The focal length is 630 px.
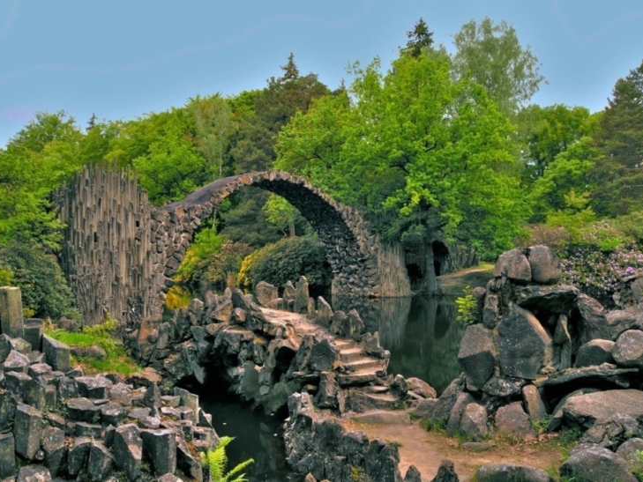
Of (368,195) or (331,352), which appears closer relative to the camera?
(331,352)

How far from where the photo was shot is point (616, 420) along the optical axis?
270 inches

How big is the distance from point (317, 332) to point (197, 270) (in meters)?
22.7

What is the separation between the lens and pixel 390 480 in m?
6.65

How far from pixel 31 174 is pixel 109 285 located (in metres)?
3.73

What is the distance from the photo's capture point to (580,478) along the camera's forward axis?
20.1 feet

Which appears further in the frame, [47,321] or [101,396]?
[47,321]

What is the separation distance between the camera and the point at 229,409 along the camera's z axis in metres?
12.1

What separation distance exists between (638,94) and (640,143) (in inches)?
82.9

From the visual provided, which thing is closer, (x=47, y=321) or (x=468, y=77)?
(x=47, y=321)

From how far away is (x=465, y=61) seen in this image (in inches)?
1303

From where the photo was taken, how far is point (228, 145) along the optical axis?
38876 mm

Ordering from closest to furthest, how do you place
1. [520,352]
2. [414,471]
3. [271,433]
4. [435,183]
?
1. [414,471]
2. [520,352]
3. [271,433]
4. [435,183]

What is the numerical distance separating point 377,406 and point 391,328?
923cm

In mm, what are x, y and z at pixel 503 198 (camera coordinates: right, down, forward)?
(6879, -1603, 24094)

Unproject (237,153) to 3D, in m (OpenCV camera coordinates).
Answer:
(-4.81, -5.01, 36.32)

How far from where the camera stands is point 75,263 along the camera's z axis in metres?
15.3

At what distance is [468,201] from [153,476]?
2137cm

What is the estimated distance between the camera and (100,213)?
50.9 ft

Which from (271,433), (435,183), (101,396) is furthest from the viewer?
(435,183)

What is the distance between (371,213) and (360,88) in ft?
17.7

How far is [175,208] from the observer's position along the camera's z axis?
58.3ft

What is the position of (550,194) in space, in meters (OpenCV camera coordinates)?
(12.09, -2.47, 33.57)
